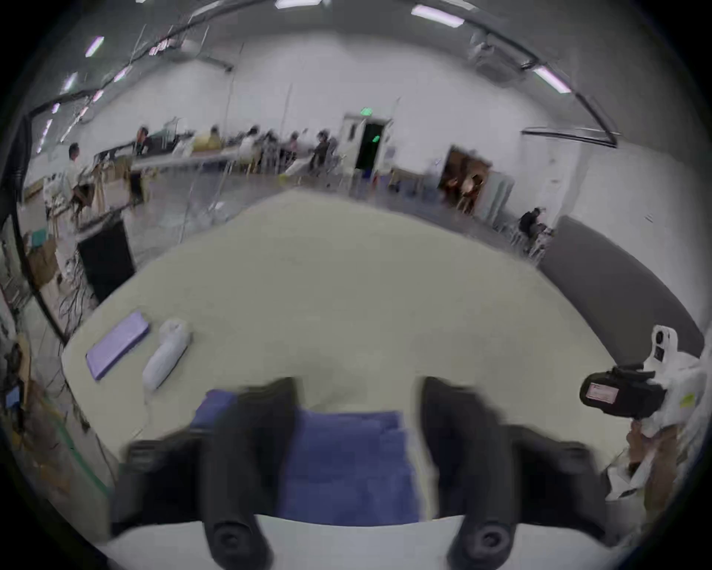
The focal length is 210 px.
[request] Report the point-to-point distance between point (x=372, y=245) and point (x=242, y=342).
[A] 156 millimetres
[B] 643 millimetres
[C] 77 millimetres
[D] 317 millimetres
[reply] [B] 643 millimetres
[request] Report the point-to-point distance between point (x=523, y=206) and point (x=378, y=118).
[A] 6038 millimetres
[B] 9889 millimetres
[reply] [A] 6038 millimetres
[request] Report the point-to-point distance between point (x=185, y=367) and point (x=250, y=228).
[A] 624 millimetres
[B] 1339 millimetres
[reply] [A] 624 millimetres
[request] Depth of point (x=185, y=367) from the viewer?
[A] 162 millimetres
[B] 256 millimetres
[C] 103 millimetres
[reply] [B] 256 millimetres
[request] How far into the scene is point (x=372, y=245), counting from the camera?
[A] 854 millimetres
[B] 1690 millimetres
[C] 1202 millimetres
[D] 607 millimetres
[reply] [A] 854 millimetres
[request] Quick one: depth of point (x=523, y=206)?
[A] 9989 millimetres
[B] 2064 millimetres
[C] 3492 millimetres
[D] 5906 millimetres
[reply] [D] 5906 millimetres
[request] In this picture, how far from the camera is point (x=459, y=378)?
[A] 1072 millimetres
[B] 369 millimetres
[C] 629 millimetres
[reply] [B] 369 millimetres
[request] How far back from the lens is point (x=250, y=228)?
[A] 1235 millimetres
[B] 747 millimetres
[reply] [B] 747 millimetres
